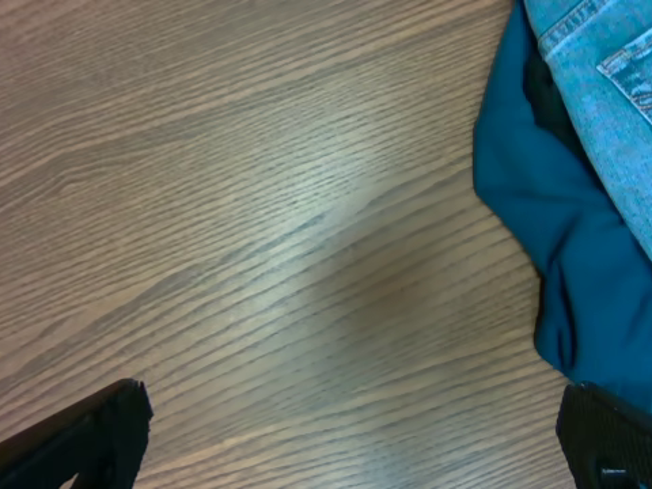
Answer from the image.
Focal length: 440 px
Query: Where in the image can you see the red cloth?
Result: not found
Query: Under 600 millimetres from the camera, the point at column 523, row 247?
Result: yes
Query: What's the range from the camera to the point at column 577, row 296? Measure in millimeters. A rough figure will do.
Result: about 258 millimetres
